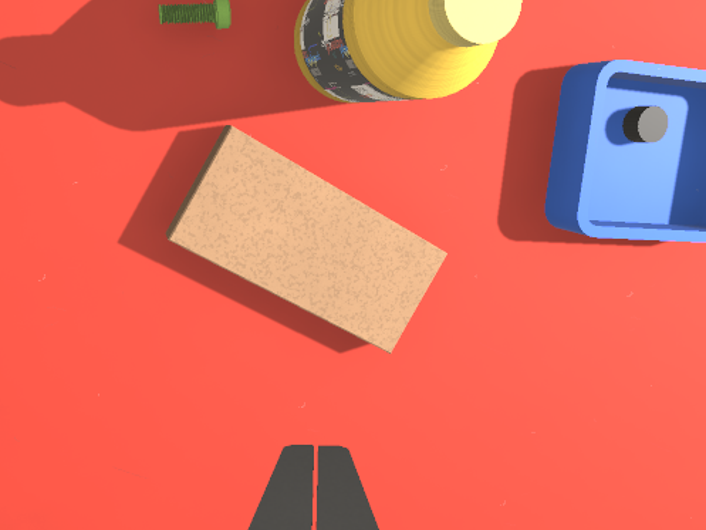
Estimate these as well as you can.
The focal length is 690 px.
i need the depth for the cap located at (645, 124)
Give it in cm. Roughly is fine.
43cm
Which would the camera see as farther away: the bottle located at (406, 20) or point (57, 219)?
Point (57, 219)
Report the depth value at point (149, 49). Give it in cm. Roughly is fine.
35cm
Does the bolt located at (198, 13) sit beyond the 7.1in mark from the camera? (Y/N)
Y
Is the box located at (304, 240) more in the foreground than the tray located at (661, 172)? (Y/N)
Y
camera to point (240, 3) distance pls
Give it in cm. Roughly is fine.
35cm
